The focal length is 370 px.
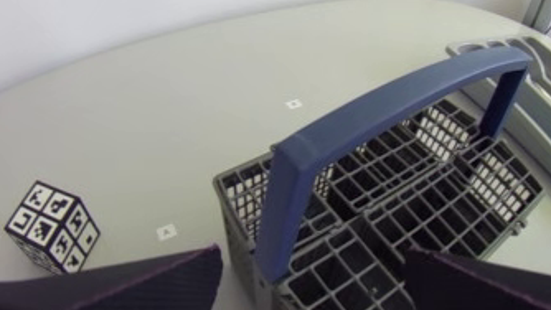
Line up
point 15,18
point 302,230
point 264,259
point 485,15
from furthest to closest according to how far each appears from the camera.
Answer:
1. point 485,15
2. point 15,18
3. point 302,230
4. point 264,259

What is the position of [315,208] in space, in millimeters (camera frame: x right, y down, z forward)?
(25, 33, 228)

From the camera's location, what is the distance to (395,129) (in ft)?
0.919

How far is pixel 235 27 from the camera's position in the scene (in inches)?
24.51

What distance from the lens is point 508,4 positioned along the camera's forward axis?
3.462 ft

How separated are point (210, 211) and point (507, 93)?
0.288 meters

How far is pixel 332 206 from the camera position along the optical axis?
238mm

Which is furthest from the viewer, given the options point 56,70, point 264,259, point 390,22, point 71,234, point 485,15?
point 485,15

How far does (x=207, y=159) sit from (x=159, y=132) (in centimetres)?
7.7

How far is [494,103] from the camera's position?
255 mm

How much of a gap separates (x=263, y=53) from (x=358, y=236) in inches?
16.02

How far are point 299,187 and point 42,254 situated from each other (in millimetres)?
257

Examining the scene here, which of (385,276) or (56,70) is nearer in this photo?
(385,276)

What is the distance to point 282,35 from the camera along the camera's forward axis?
609 millimetres

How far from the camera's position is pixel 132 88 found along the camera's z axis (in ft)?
1.631

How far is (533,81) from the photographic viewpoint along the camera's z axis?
560 millimetres

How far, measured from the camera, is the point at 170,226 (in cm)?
35.1

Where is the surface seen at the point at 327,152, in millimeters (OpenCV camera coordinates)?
(19, -1, 140)

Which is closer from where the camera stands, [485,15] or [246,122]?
[246,122]

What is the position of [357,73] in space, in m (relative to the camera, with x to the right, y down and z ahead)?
(0.121, -0.123, 0.542)

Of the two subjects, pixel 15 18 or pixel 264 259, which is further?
pixel 15 18

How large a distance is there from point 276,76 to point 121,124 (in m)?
0.223
